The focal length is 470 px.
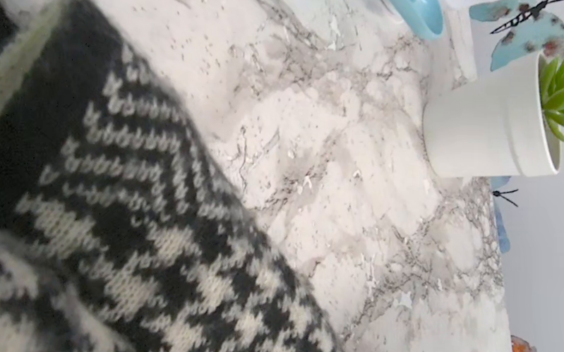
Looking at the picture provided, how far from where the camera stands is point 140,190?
0.136 m

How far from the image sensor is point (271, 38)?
0.268m

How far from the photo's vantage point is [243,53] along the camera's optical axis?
0.804 ft

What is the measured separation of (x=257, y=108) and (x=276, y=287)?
0.312 feet

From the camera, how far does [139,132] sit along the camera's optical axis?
0.137 metres

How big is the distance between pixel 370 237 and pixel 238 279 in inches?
7.00

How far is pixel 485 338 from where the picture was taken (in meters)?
0.520

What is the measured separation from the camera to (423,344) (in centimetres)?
38.0

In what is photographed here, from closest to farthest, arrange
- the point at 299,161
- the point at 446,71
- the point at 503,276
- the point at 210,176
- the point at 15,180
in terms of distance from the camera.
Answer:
the point at 15,180, the point at 210,176, the point at 299,161, the point at 446,71, the point at 503,276

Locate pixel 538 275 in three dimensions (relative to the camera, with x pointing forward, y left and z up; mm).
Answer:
(643, -322, -124)

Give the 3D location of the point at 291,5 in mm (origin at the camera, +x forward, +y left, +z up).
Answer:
(292, -3, 90)

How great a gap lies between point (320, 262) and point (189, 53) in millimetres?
130

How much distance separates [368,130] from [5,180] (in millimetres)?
275

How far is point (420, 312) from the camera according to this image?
38.2 cm

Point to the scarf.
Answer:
(126, 317)

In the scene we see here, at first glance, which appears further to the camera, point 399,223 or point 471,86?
point 471,86

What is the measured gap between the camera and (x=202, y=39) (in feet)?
0.726

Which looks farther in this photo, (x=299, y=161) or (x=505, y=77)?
(x=505, y=77)
